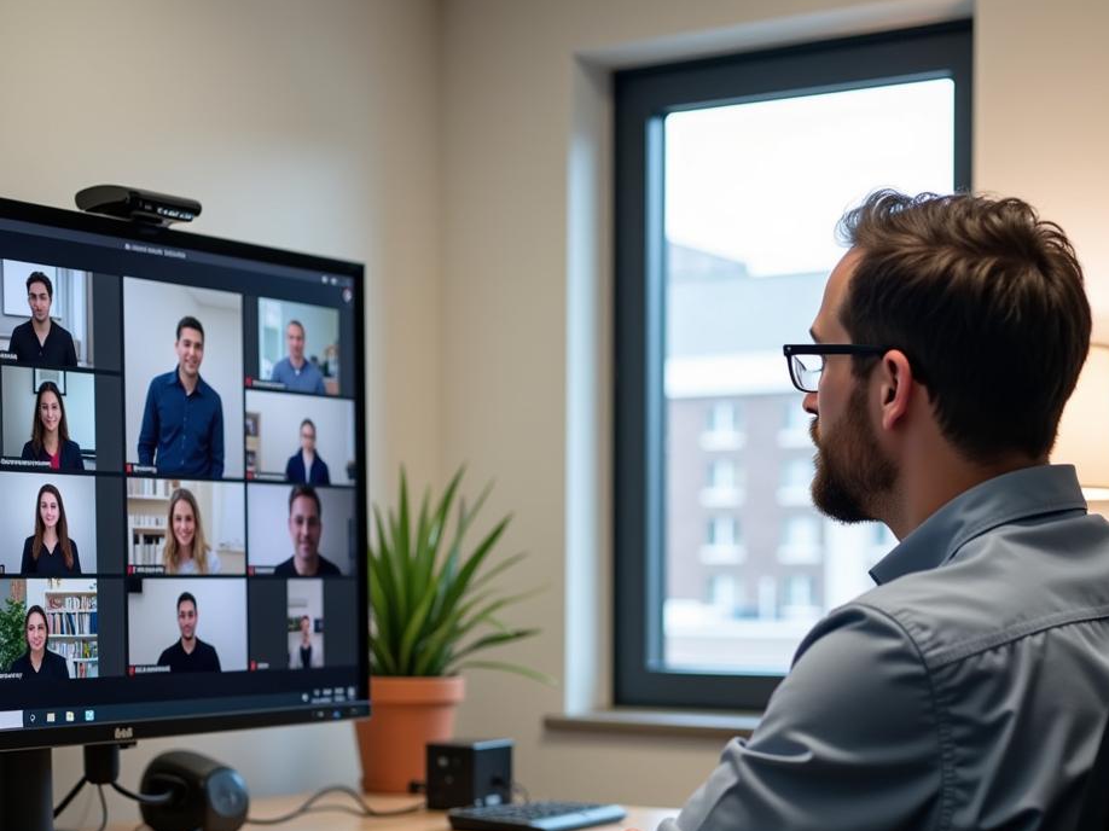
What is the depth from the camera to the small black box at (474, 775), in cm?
243.9
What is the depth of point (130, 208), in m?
1.83
